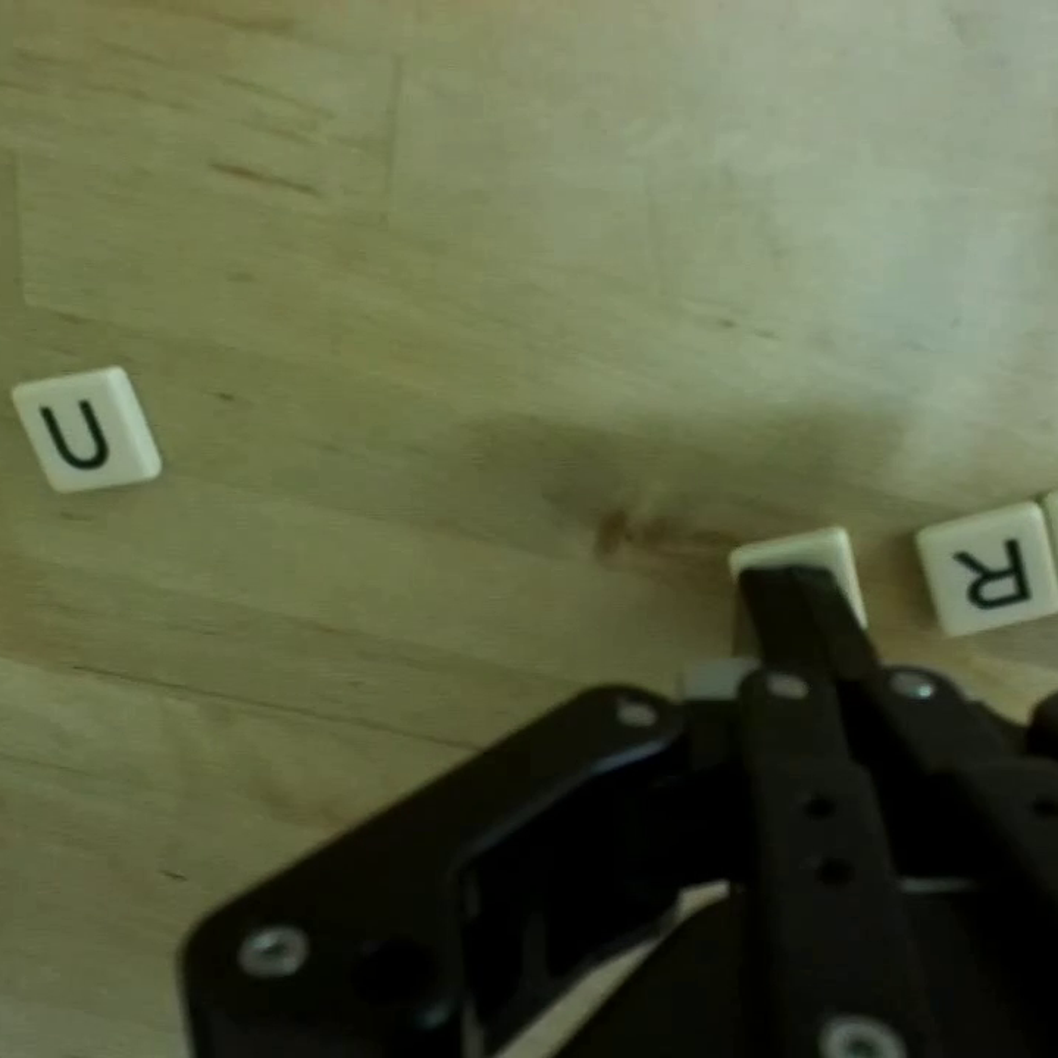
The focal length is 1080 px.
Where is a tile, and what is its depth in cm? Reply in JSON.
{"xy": [985, 553], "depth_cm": 16.6}
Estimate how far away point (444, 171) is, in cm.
15.3
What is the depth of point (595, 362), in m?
0.162
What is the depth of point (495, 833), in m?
0.099
